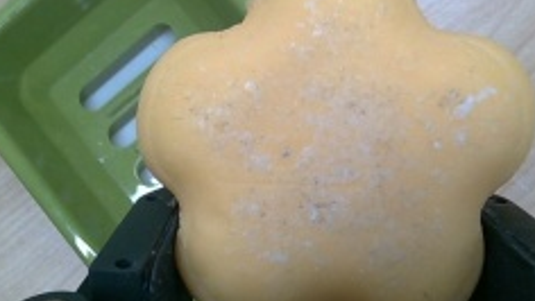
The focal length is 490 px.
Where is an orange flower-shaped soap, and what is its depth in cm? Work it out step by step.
Location: (334, 118)
Edges: (176, 46), (480, 271)
Span in the image = √((480 - 176)² + (271 - 46)²) = 378 px
Real span ≈ 6.0 cm
Distance = focal length · real span / span in the image = 490 · 6.0 / 378 = 7.8 cm
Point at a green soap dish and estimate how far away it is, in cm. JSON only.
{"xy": [60, 55], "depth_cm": 17.1}
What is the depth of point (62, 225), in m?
0.151
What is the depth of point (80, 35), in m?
0.170
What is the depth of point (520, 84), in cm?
7.2
